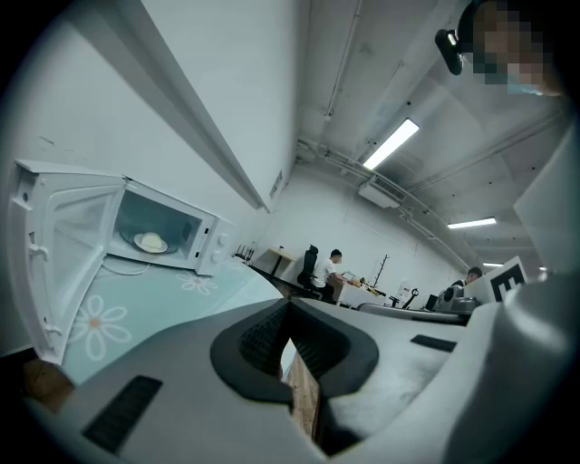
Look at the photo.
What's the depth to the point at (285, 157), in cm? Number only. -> 247
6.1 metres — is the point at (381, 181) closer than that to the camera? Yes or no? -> yes
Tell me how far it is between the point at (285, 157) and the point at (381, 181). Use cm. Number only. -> 221
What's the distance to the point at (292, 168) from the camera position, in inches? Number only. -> 137
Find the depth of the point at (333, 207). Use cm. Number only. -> 343
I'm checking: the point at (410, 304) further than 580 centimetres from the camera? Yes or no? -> no
